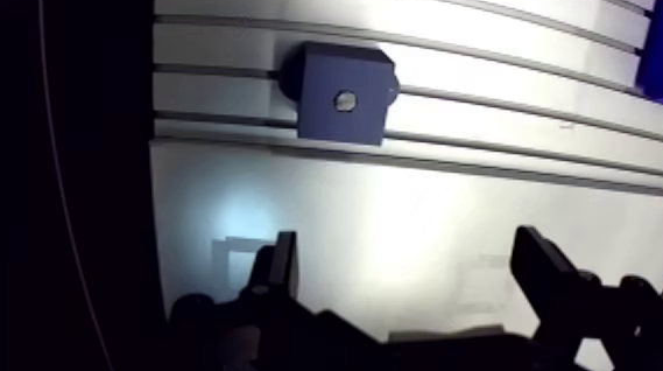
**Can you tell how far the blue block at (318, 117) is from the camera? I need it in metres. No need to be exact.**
approximately 0.38 metres

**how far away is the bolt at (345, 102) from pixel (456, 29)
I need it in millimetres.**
approximately 147 millimetres

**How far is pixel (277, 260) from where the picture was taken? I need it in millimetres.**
approximately 141 millimetres

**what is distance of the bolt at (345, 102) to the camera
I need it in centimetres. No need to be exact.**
approximately 37 centimetres

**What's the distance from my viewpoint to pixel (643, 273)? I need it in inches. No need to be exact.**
approximately 23 inches

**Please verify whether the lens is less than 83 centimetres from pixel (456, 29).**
yep

